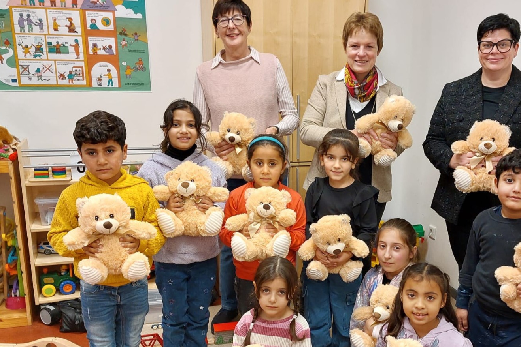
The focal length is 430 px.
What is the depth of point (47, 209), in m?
2.645
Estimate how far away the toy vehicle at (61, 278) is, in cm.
272.1
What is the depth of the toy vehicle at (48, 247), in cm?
271.7
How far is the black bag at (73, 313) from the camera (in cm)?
259.0
